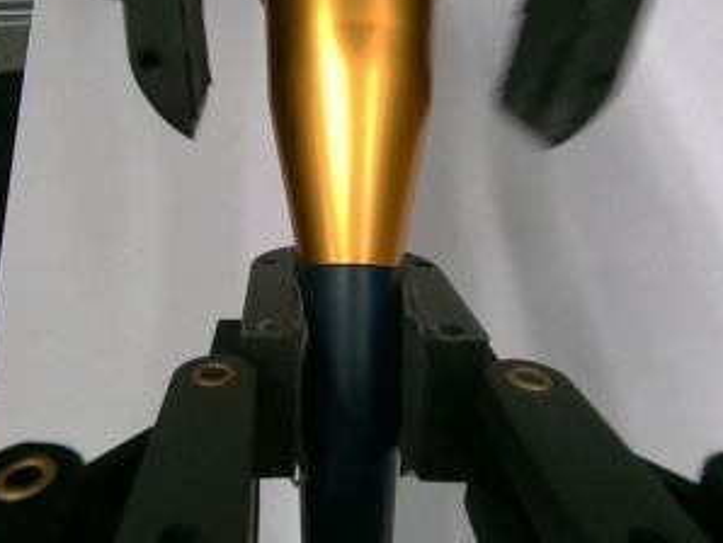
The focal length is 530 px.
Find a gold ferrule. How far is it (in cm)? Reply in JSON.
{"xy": [348, 15], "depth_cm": 7.8}
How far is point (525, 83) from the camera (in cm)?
9.7
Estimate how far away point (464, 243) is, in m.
0.180
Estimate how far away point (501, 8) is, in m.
0.228
